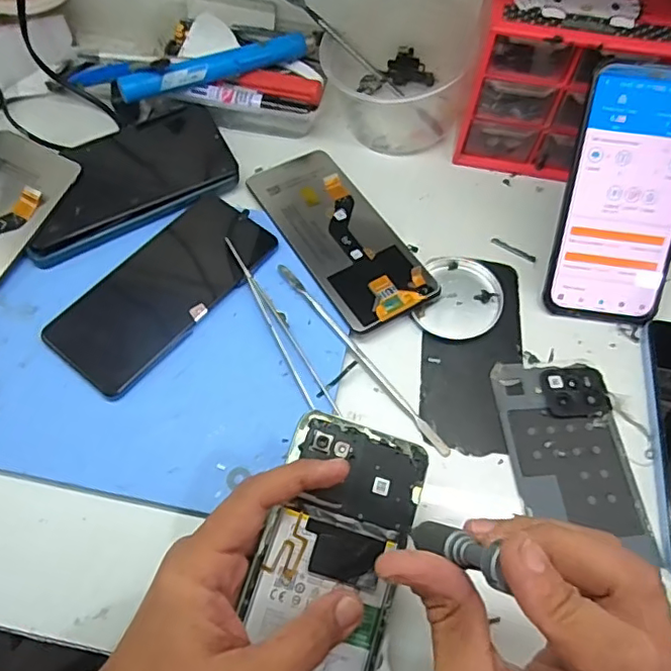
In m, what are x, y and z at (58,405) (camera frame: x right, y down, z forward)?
(-0.171, 0.043, 0.347)

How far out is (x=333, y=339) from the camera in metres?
0.377

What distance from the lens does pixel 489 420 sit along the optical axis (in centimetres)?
36.2

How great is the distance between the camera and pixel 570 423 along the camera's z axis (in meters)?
0.363

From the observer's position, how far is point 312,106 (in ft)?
1.488

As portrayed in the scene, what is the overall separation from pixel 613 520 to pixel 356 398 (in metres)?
0.170

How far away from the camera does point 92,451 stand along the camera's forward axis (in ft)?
1.097

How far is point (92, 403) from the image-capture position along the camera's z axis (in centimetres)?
34.9

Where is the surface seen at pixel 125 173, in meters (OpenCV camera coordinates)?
(-0.166, -0.128, 0.447)

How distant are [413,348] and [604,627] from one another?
0.229 m

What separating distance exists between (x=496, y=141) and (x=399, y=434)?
0.878ft

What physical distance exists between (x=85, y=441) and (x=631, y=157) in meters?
0.389

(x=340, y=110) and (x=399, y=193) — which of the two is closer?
(x=399, y=193)

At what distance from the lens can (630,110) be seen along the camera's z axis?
1.202ft

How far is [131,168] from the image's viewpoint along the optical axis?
0.455 meters

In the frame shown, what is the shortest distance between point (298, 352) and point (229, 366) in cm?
4.5

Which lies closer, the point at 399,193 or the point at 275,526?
the point at 275,526

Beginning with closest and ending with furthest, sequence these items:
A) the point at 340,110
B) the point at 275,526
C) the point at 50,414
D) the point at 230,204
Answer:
the point at 275,526, the point at 50,414, the point at 230,204, the point at 340,110

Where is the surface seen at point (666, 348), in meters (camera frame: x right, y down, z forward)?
(0.358, 0.014, 0.611)

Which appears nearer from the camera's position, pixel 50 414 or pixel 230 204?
pixel 50 414

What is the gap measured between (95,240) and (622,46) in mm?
375

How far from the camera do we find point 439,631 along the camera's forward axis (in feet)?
0.722

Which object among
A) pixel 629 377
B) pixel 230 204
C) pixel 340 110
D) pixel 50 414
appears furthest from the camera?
pixel 340 110
